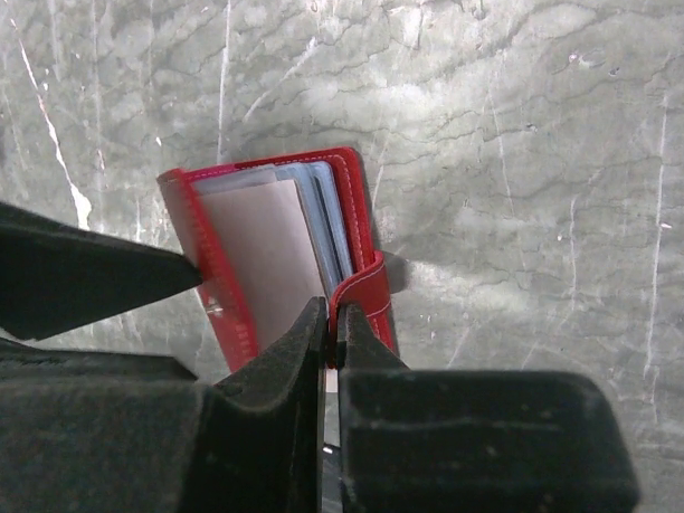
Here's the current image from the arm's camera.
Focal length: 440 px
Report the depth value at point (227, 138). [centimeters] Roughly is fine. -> That's 19 centimeters.
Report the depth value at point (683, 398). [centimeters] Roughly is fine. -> That's 14 centimeters.
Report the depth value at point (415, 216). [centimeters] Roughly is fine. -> That's 16 centimeters.
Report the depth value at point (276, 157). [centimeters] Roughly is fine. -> That's 18 centimeters.
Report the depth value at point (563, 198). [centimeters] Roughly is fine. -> That's 13 centimeters.
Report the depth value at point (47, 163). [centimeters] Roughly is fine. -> That's 26 centimeters.
